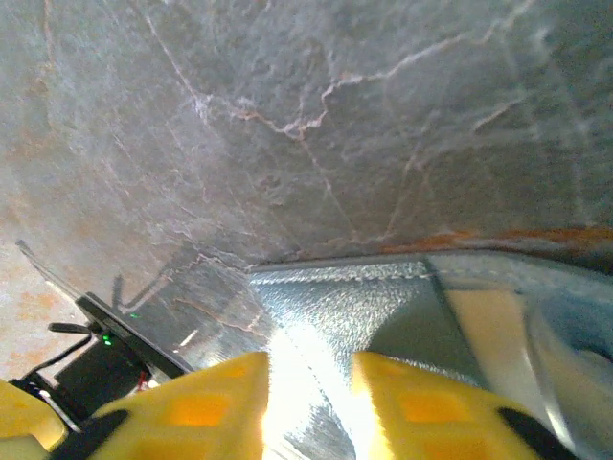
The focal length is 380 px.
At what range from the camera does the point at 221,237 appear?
11.2 cm

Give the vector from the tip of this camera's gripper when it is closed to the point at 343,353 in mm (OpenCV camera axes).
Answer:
(9, -1, 7)

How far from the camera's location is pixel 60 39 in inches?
3.98

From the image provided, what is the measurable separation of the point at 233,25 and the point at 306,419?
0.530 feet

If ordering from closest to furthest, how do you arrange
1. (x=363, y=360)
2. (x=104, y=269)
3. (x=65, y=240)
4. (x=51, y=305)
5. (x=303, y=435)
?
1. (x=363, y=360)
2. (x=303, y=435)
3. (x=104, y=269)
4. (x=65, y=240)
5. (x=51, y=305)

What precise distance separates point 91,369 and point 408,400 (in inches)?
14.37

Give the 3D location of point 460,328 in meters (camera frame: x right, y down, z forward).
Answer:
(0.027, 0.018, 0.068)

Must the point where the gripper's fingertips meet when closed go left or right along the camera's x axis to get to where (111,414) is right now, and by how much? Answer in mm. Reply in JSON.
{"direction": "left", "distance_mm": 34}

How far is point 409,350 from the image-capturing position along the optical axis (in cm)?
8.1

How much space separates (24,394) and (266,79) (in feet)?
0.569

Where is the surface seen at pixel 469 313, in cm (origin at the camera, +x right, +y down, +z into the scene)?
(2.7, 1.5, 6.4)

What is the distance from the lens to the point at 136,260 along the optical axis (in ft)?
0.611

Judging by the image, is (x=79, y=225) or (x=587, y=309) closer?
(x=587, y=309)

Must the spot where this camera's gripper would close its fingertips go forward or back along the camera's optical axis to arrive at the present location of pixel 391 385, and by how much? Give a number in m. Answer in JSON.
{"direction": "back", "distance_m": 0.021}

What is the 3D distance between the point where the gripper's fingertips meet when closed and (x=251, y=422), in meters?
0.026

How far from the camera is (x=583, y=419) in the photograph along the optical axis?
2.38 inches

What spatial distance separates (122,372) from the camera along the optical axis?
35.3 centimetres

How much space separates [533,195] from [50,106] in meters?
0.156

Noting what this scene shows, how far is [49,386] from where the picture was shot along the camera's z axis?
338 mm

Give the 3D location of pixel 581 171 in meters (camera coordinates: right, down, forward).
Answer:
(0.032, -0.006, 0.043)

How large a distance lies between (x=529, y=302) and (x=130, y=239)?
0.533ft

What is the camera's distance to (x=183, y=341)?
0.231 metres

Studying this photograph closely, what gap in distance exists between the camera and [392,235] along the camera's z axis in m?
0.068

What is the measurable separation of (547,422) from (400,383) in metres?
0.026

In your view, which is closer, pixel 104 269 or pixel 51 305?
pixel 104 269

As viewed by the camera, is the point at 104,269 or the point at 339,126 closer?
the point at 339,126

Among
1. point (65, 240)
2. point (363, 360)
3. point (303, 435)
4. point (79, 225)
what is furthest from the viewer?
point (65, 240)
